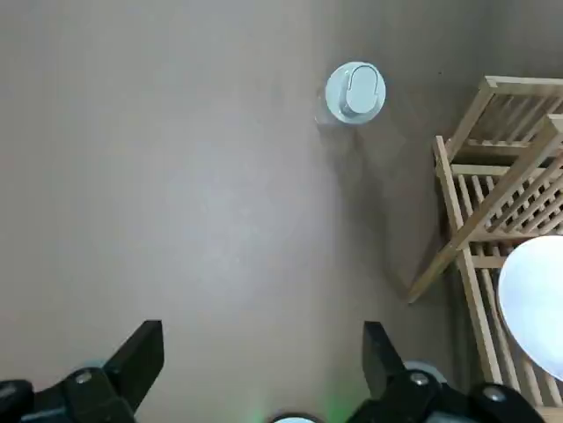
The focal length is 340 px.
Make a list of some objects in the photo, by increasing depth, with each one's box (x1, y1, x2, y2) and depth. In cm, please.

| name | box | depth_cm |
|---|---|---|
| white round object | [325, 62, 386, 124] | 31.9 |
| white round object | [498, 236, 563, 381] | 44.6 |
| wooden dish rack | [409, 77, 563, 422] | 54.7 |

